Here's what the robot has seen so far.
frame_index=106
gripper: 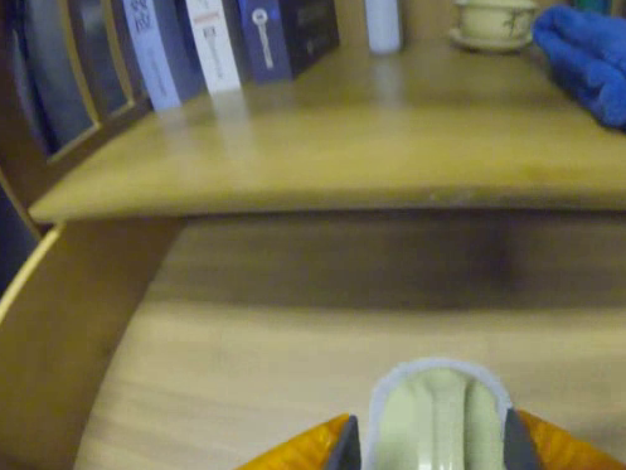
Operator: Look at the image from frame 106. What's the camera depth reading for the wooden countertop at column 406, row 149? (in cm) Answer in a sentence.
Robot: The camera sees the wooden countertop at column 406, row 149 at a depth of 18.5cm.
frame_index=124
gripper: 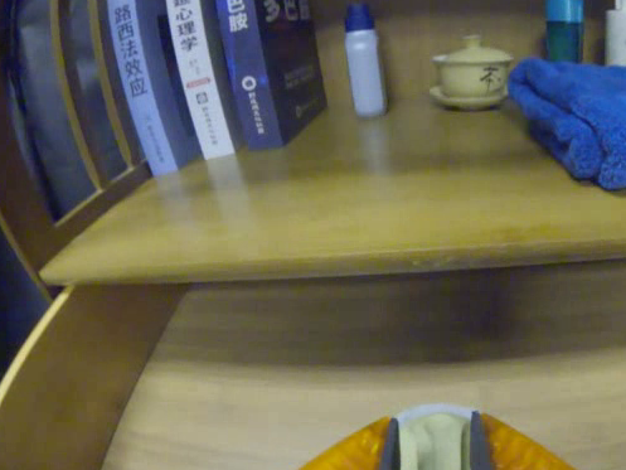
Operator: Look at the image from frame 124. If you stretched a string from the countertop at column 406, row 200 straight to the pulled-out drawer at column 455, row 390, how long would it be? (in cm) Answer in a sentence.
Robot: The distance from the countertop at column 406, row 200 to the pulled-out drawer at column 455, row 390 is 13.9cm.
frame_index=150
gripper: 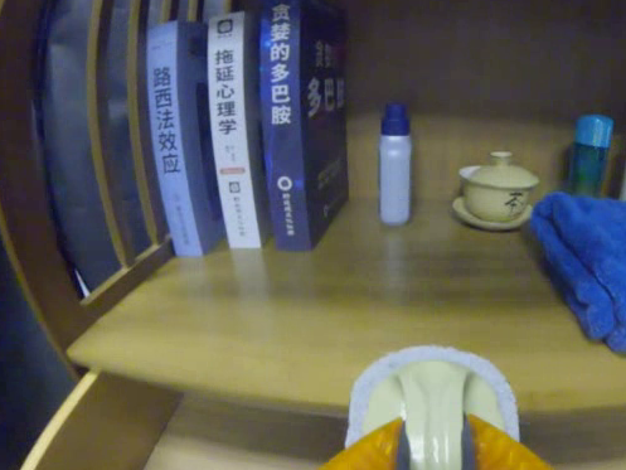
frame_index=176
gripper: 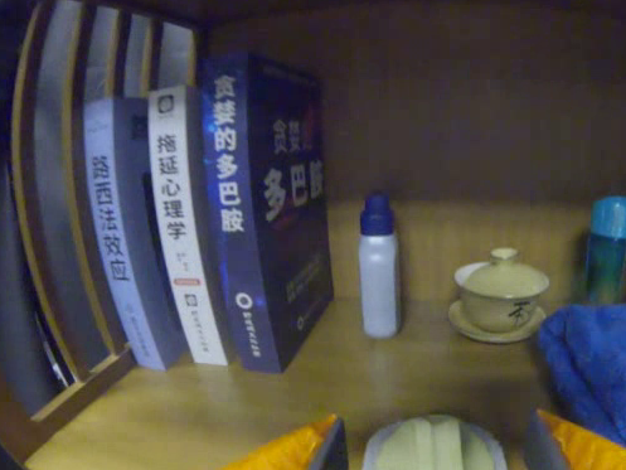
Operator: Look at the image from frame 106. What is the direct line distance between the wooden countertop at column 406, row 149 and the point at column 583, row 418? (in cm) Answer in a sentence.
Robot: The vector from the wooden countertop at column 406, row 149 to the point at column 583, row 418 has a length of 18.7cm.
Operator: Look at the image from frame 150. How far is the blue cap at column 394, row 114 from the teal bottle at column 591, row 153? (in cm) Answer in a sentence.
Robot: From the blue cap at column 394, row 114 to the teal bottle at column 591, row 153 it is 20.9cm.
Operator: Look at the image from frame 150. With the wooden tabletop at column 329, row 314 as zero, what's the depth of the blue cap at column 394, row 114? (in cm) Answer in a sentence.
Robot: Behind the wooden tabletop at column 329, row 314, at a greater camera distance, sits the blue cap at column 394, row 114, by 11.4cm.
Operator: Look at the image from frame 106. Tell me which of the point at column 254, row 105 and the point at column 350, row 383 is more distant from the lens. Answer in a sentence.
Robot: Seen from the camera, of the point at column 254, row 105 and the point at column 350, row 383 the further one is the point at column 254, row 105.
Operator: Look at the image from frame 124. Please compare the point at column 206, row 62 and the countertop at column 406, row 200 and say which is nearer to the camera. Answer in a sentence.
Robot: When the point at column 206, row 62 and the countertop at column 406, row 200 are compared by distance to the camera, the closer is the countertop at column 406, row 200.
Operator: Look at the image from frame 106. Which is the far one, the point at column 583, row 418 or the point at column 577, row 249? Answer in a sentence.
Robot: Comparing how far the point at column 583, row 418 and the point at column 577, row 249 are from the camera, the farther is the point at column 577, row 249.
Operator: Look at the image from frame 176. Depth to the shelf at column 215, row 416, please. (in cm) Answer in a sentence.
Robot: Along the camera's viewing axis, the shelf at column 215, row 416 is 26.2cm out.
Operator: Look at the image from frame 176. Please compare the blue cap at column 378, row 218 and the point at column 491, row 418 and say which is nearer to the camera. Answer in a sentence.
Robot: Depth-wise, of the blue cap at column 378, row 218 and the point at column 491, row 418, the nearer is the point at column 491, row 418.
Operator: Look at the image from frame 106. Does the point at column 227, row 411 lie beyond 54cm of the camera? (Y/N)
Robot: N
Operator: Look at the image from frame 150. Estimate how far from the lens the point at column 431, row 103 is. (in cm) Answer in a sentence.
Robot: Looking through the camera, the point at column 431, row 103 is about 45.7cm away.
